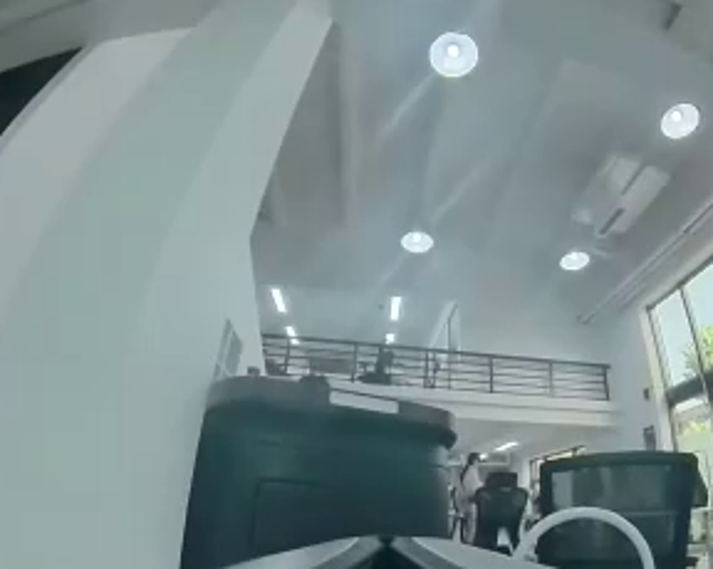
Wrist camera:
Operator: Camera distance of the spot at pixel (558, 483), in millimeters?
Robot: 872mm
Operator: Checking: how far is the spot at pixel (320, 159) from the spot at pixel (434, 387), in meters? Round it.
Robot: 4.65m
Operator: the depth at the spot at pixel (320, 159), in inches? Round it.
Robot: 259in
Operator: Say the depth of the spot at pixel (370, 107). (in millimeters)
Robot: 5569mm
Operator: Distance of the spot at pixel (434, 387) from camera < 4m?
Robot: no
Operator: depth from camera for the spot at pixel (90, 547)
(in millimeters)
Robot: 282mm
